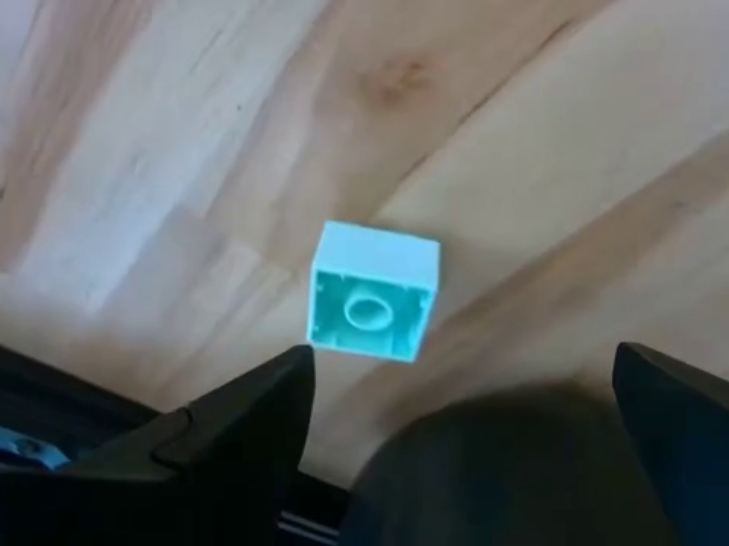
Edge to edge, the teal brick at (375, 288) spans 3.2cm.
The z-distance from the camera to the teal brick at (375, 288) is 13.0cm.
